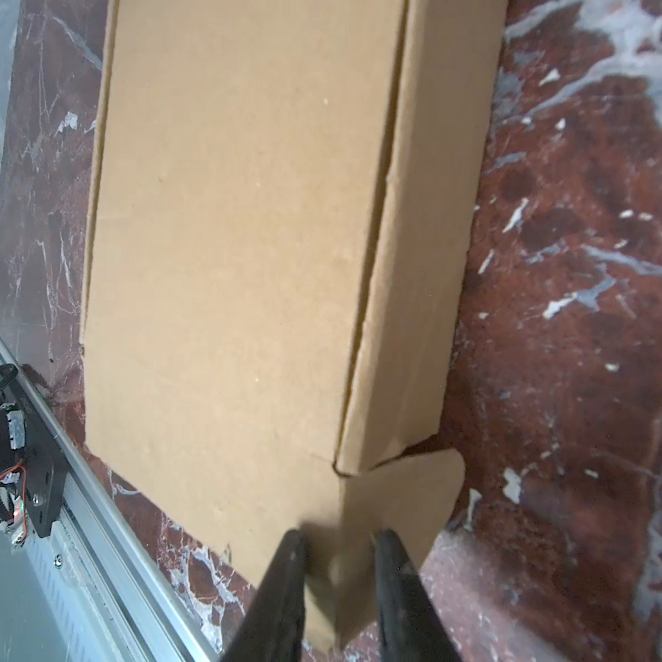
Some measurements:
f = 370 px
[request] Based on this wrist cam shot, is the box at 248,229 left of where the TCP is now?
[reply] yes
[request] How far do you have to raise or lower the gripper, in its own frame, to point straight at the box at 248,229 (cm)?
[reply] up 6.5
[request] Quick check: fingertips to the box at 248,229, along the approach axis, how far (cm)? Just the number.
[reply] 4.2
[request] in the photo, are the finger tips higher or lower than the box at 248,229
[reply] lower
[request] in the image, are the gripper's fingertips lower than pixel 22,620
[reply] no
